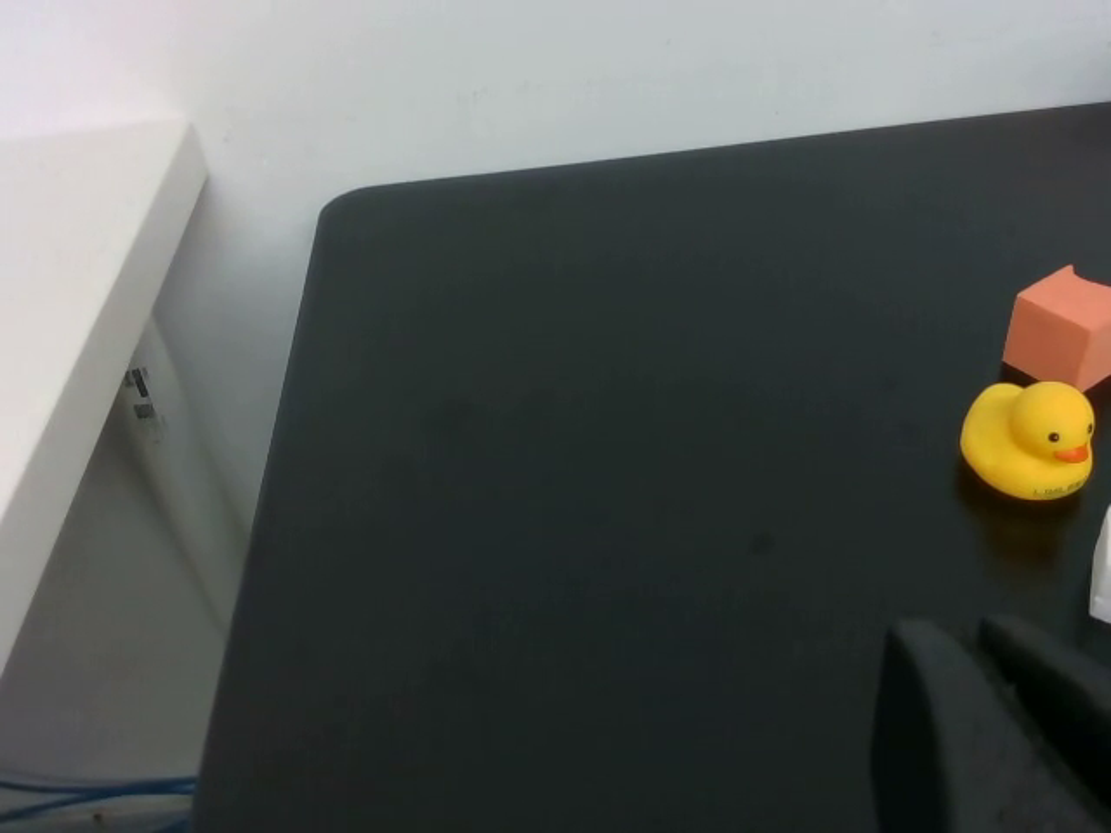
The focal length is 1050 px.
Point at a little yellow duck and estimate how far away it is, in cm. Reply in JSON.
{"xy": [1025, 434], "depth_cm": 40.9}
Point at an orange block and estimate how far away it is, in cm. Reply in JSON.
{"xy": [1059, 337], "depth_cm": 45.2}
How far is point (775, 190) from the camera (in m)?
0.622
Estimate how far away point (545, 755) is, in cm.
34.6
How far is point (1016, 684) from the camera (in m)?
0.100
